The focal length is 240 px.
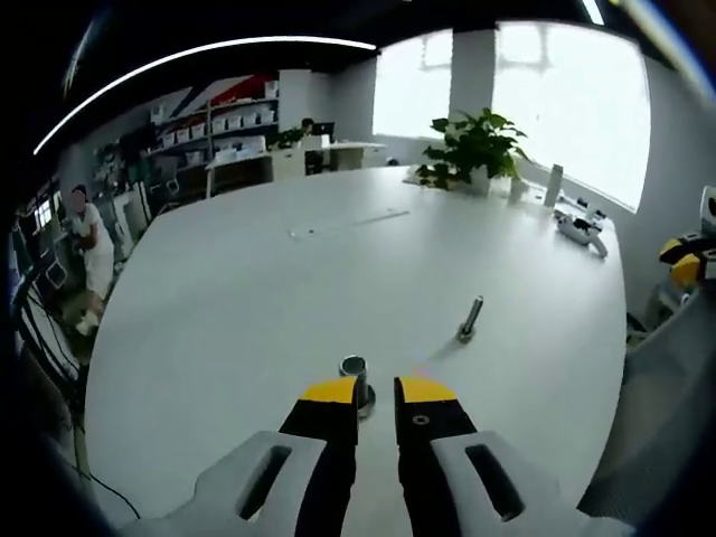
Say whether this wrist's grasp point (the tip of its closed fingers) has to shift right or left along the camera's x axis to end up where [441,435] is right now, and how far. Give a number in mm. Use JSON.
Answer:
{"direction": "right", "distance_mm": 24}

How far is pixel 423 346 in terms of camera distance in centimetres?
24.2

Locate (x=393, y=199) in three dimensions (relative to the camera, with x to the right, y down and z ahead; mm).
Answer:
(60, -213, 667)

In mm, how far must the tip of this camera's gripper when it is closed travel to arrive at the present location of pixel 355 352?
115

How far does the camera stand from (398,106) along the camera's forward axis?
3113mm

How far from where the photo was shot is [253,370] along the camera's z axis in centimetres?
20.3

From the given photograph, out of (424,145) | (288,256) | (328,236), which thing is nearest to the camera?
(288,256)

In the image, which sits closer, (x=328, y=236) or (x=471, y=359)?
(x=471, y=359)

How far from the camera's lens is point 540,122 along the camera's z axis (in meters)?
1.529

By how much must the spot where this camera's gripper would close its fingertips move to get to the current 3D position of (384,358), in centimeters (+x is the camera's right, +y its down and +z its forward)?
(1.4, 3.6, 10.4)

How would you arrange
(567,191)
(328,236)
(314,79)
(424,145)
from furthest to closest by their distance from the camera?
(314,79) > (424,145) > (567,191) > (328,236)

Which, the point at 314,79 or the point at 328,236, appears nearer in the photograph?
the point at 328,236

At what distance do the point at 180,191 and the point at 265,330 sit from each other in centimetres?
498.0

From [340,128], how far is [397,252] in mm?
5279

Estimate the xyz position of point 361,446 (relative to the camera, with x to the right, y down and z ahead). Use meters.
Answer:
(-0.009, 0.139, 0.151)

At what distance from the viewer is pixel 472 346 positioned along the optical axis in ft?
0.788

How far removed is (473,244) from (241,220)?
552 mm

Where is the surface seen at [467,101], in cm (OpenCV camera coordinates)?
(111.0, -201.8, 208.5)

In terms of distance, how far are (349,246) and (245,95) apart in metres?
5.372

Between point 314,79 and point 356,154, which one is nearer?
point 356,154

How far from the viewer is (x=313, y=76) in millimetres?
3819

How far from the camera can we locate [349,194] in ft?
2.329

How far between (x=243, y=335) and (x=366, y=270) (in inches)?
7.88

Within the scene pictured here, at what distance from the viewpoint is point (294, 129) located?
8.720 ft

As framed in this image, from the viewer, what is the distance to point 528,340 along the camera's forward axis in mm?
242

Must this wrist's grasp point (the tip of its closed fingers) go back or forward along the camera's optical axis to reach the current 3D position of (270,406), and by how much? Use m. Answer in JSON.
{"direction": "forward", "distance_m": 0.050}

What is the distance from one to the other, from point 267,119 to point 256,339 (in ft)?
17.089
